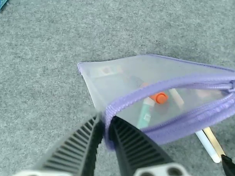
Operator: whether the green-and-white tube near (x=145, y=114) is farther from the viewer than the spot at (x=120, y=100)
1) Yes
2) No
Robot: 1)
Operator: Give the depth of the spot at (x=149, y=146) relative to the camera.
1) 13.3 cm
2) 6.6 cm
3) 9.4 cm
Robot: 3)
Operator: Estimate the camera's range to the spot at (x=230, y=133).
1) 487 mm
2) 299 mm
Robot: 2)
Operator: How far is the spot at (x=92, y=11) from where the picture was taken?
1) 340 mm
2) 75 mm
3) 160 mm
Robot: 1)
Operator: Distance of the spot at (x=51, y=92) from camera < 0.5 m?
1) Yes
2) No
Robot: 1)
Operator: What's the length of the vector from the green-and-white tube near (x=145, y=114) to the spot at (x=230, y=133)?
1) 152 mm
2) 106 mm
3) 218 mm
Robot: 1)
